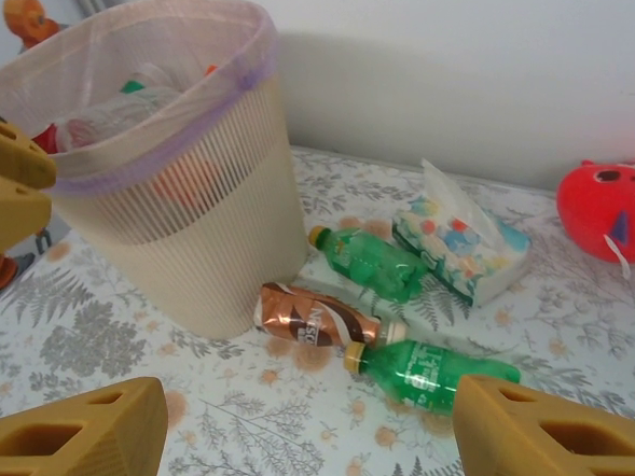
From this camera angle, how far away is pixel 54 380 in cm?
51.2

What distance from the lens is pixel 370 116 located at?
26.25 inches

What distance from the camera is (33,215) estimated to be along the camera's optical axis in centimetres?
18.8

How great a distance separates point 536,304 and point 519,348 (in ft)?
0.195

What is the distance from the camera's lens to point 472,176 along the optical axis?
0.656m

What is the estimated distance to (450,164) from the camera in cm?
66.1

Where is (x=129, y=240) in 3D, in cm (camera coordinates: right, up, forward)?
(-15.9, -0.2, 35.6)

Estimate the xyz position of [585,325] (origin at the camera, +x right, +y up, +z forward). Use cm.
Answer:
(27.9, -9.2, 44.4)

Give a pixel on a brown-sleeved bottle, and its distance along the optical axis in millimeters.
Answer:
(317, 318), 444 millimeters

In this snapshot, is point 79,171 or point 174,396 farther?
point 174,396

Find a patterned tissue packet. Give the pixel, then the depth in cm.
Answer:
[463, 239], 46.8 cm

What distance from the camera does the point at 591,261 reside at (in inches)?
19.37

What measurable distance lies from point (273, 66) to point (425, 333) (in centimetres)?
31.6

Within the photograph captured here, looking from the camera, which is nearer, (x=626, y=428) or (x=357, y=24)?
(x=626, y=428)

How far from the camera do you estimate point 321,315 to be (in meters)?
0.445

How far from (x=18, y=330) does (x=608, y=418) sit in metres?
0.694

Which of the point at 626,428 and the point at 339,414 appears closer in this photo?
the point at 626,428

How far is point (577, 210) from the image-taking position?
1.488 feet

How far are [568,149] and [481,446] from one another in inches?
22.86

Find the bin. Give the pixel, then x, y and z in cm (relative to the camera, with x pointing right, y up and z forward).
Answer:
[177,201], at (-11.2, 2.9, 33.7)
